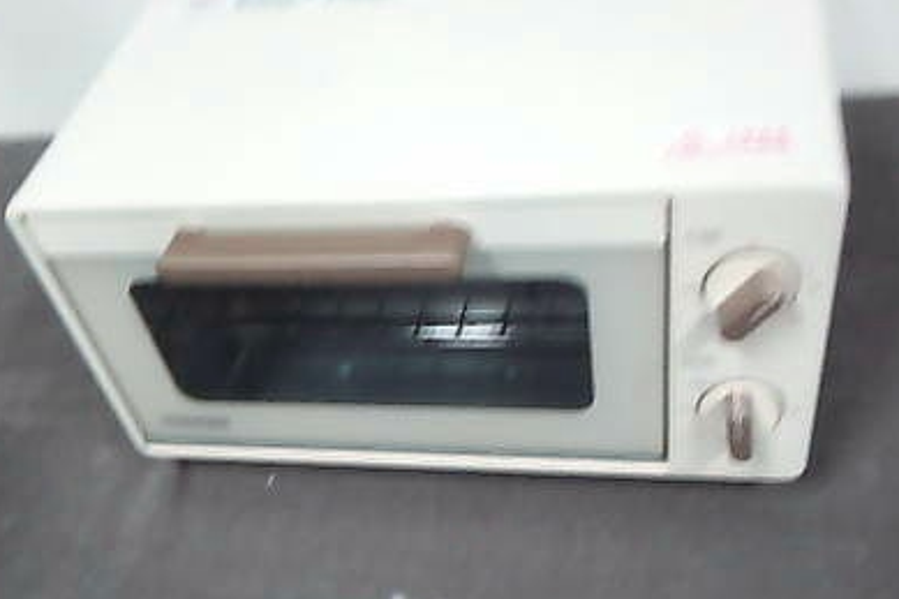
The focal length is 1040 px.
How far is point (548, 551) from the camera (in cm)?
53.4
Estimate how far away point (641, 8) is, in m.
0.486
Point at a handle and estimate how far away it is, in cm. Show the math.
Pixel: (340, 255)
Edges: (160, 259), (465, 253)
Apparent size = sqrt((465 - 160)^2 + (259 - 253)^2) = 305 px
Physical size: about 13.0 cm
Distance = focal length * physical size / apparent size = 1040 * 13.0 / 305 = 44.3 cm
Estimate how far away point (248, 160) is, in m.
0.459
